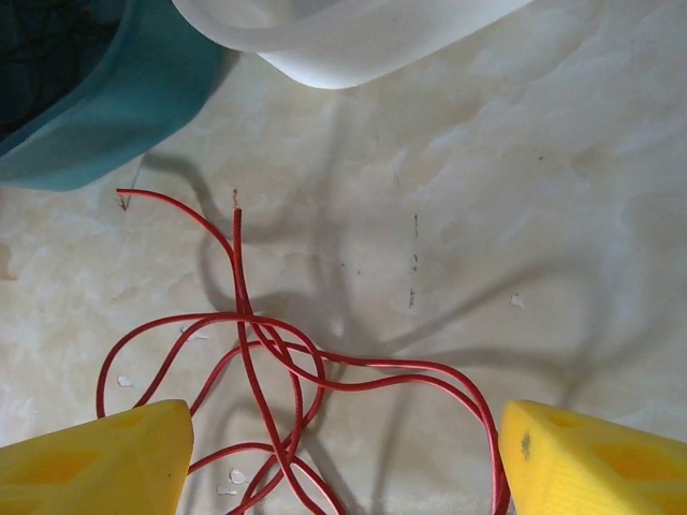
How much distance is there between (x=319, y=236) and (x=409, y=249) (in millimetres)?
41

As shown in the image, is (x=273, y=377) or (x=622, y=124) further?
(x=273, y=377)

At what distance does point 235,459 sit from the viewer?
20.0 centimetres

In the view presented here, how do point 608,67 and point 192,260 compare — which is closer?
point 608,67

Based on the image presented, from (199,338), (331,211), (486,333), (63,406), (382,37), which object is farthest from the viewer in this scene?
(63,406)

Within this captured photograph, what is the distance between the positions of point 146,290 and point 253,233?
0.071 meters

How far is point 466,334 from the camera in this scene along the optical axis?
16.7 centimetres

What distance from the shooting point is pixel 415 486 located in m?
0.171

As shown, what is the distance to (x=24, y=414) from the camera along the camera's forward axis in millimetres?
251

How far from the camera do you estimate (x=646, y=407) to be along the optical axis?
0.145m

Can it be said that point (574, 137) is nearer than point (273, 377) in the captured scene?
Yes

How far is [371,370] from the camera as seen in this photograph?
0.588 feet

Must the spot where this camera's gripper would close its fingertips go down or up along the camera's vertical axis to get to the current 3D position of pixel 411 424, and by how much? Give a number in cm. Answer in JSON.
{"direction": "down", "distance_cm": 3.1}

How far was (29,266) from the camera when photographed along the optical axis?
0.838 feet

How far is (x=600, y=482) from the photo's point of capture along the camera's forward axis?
6.1 cm

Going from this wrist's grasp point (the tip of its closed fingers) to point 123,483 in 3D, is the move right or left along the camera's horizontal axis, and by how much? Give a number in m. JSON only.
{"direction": "left", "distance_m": 0.036}

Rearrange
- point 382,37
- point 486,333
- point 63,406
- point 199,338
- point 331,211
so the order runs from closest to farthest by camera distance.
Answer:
point 382,37 < point 486,333 < point 331,211 < point 199,338 < point 63,406

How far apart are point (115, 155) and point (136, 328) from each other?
90mm

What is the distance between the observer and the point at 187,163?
0.713 feet

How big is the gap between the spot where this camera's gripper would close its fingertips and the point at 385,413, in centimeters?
8.9

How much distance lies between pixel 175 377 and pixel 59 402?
0.086 m

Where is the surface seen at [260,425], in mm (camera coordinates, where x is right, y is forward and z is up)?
(-39, 196, -76)

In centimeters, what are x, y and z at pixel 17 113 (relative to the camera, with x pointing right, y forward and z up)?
(-19.5, 24.9, 8.9)

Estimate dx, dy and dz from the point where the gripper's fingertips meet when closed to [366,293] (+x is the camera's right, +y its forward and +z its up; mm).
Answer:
(9, 88, 22)

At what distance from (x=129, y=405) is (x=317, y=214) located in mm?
146

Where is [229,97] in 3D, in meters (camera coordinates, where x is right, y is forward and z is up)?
(-0.057, 0.210, 0.082)

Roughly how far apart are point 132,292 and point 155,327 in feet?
0.080
